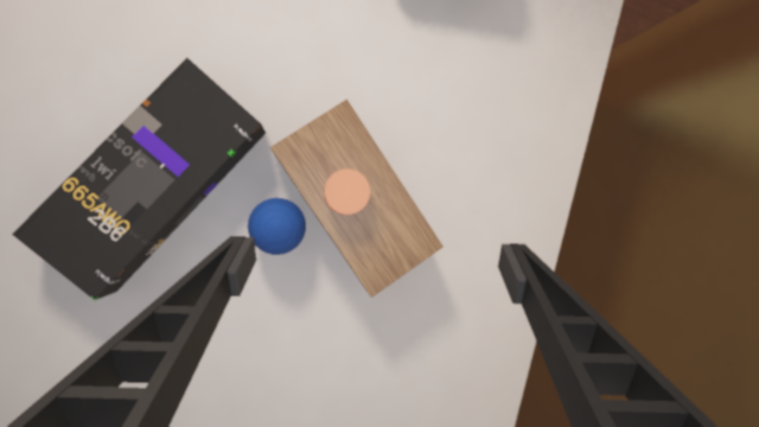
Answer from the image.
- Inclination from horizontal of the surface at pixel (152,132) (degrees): 0
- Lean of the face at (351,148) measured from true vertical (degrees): 90
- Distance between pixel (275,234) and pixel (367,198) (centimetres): 9.2
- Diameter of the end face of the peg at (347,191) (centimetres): 4.1
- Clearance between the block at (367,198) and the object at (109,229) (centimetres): 2.2
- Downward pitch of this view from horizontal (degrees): 81
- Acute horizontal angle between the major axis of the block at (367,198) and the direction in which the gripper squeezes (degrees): 55
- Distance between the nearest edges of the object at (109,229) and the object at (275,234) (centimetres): 4.6
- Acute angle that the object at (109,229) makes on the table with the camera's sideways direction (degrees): 48
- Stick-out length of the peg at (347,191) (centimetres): 2.1
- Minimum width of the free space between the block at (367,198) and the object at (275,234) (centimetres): 0.9
